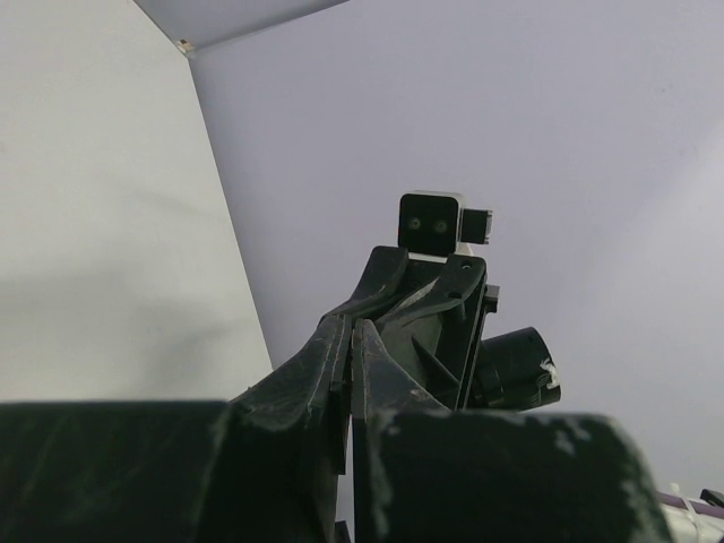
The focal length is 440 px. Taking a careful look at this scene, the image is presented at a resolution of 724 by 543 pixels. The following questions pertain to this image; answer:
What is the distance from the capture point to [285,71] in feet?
2.194

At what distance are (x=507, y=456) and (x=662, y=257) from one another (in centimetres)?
69.4

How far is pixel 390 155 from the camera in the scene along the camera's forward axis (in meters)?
0.647

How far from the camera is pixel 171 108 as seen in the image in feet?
1.697

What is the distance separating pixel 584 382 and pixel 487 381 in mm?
394

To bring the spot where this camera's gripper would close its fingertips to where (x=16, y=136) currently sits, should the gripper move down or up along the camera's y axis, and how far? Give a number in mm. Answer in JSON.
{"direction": "up", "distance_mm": 101}

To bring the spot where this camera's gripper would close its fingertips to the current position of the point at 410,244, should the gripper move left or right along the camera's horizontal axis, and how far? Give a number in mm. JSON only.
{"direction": "right", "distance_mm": 34}

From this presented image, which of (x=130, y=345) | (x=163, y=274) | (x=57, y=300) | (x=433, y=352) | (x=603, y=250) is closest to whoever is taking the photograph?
(x=433, y=352)

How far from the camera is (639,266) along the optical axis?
60.4 centimetres

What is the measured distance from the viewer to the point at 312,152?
0.660 m

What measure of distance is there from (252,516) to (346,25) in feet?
2.407

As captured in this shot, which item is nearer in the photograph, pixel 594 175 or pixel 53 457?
pixel 53 457

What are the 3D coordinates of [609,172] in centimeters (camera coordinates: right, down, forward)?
(33.7, -14.4, 61.1)

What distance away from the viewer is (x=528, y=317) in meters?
0.620

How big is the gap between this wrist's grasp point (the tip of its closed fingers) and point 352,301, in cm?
5.8

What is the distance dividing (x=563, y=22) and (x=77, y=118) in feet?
2.056

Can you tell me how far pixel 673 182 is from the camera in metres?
0.601

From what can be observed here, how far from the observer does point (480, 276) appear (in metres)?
0.248

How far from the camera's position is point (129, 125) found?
15.95 inches

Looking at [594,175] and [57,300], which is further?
[594,175]

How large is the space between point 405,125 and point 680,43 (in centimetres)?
39.1

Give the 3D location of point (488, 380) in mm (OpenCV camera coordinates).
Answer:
(80, 69, 292)

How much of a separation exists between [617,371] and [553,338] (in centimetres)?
9.6

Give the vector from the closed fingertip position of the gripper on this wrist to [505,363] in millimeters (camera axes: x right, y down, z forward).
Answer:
(98, 43, 148)

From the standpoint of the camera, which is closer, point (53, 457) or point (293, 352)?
point (53, 457)

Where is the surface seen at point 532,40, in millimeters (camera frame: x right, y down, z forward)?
(237, -337, 627)

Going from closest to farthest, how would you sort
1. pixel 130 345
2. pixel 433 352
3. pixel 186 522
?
1. pixel 186 522
2. pixel 433 352
3. pixel 130 345
